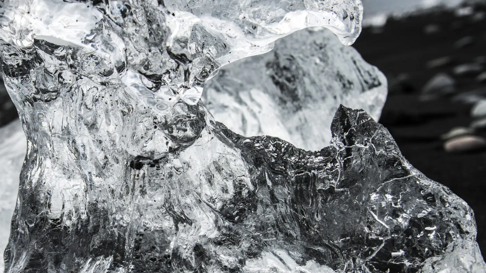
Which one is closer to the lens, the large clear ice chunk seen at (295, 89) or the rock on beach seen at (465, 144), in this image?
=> the large clear ice chunk
